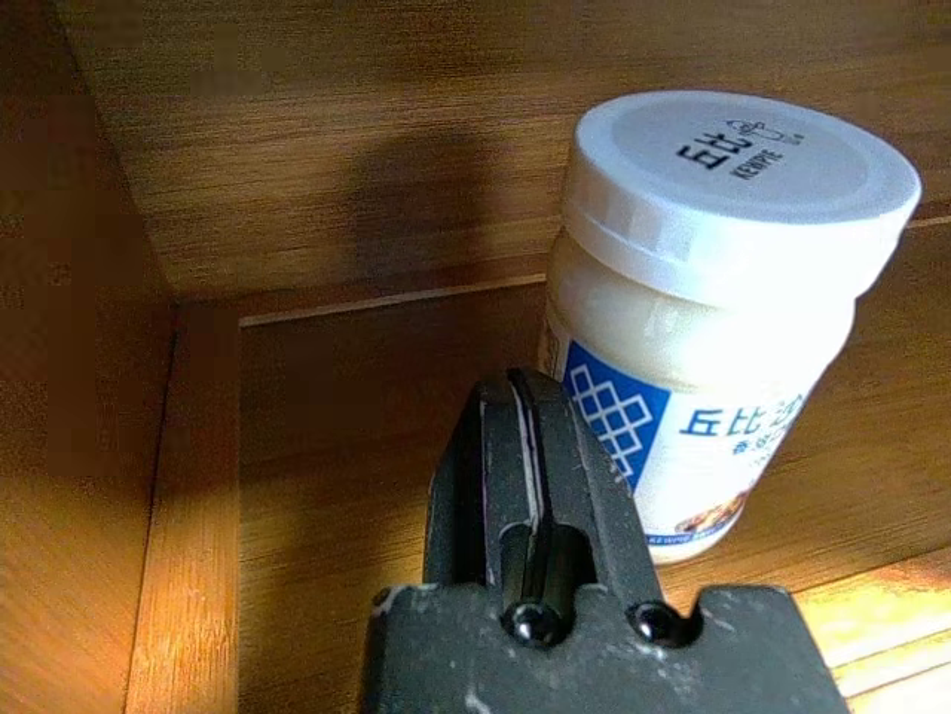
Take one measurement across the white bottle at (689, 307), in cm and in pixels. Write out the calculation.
Real span ≈ 5.3 cm
Endpoints: (558, 238), (819, 377)
Span in pixels = √((819 − 558)² + (377 − 238)²) = 296 px
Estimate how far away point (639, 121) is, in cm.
10.6
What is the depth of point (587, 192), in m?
0.093
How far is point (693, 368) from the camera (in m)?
0.099
